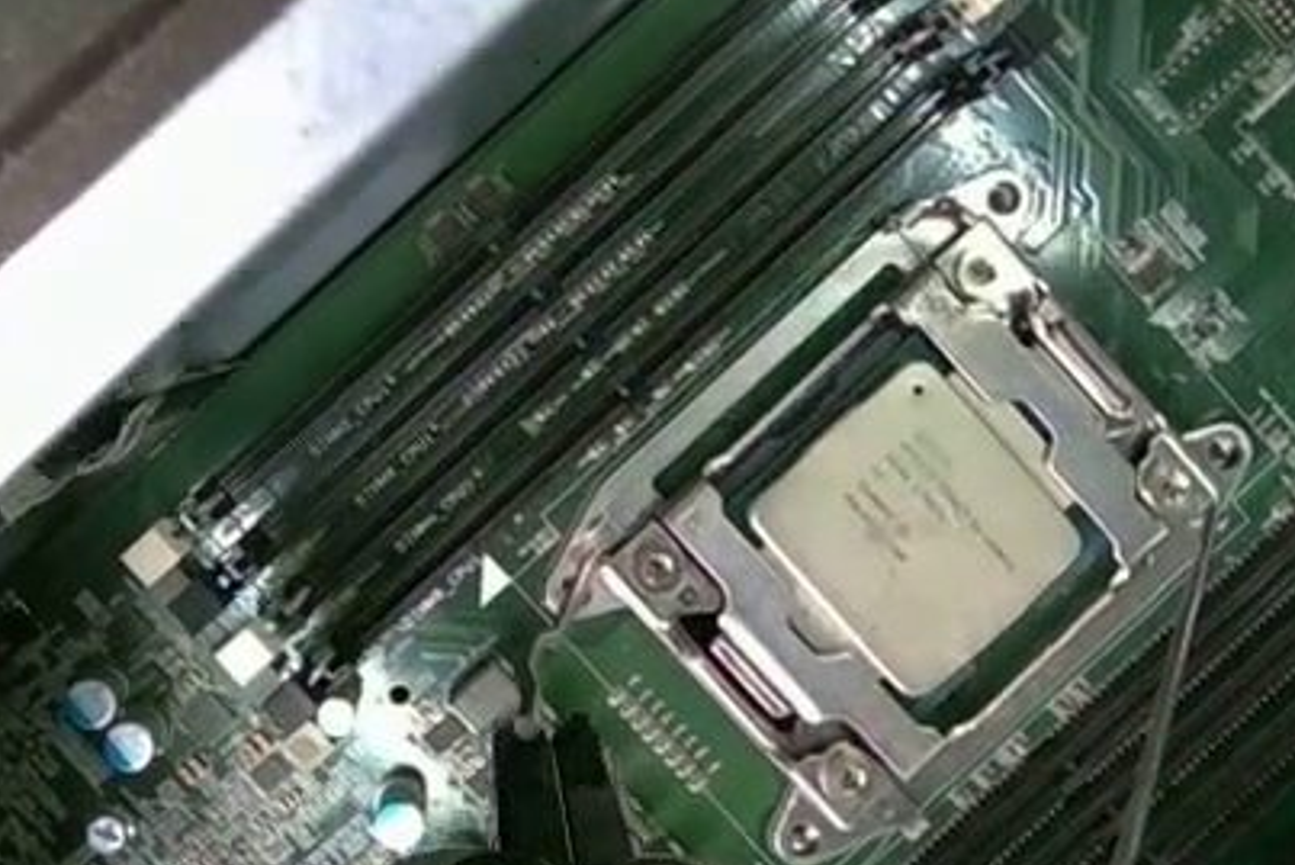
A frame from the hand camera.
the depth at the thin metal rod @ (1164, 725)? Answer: Approximately 199 millimeters
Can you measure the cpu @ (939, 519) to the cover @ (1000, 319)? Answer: Approximately 33 millimeters
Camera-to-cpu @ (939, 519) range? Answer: Approximately 199 millimeters
